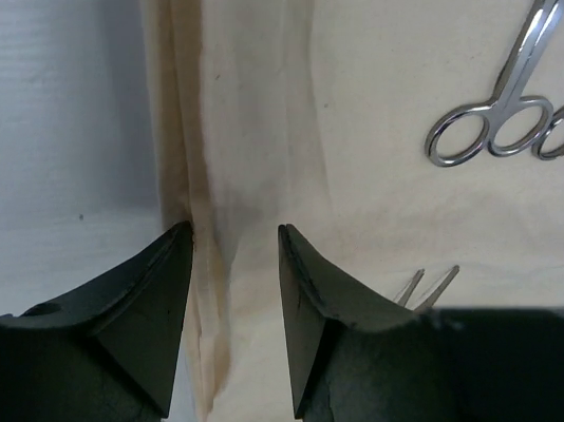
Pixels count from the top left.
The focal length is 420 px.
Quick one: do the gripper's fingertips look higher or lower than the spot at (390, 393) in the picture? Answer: higher
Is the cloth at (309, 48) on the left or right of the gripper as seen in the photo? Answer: right
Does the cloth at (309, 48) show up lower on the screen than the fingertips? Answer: no
